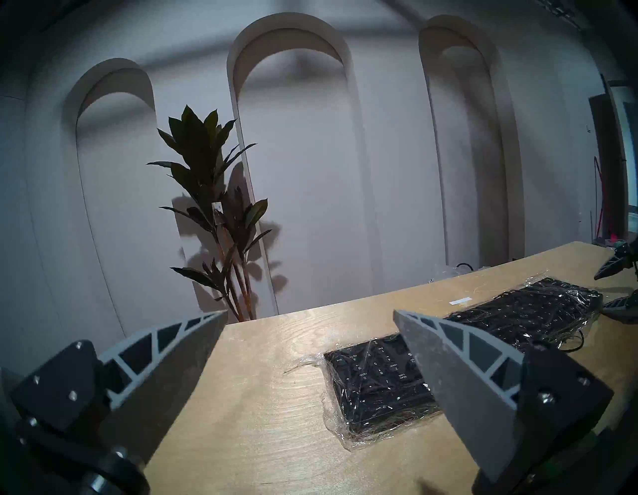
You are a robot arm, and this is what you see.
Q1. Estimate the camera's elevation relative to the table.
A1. About 24.1 centimeters

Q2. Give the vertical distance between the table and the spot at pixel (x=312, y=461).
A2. About 0.0 centimeters

